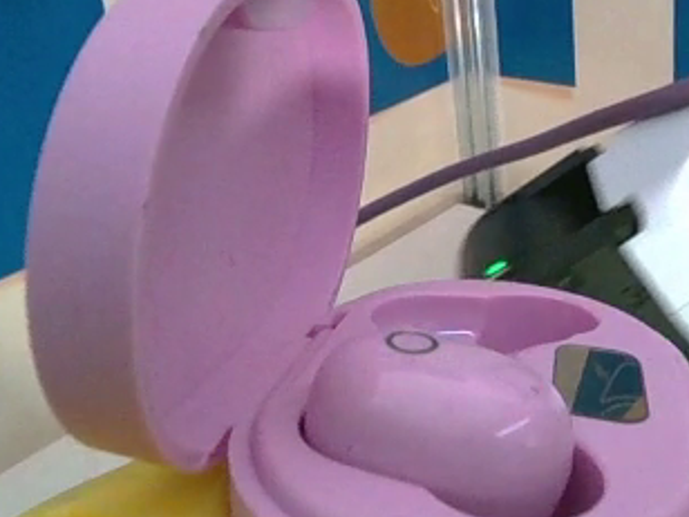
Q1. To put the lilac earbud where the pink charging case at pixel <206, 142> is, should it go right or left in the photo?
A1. left

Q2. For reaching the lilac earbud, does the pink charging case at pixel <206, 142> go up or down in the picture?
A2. down

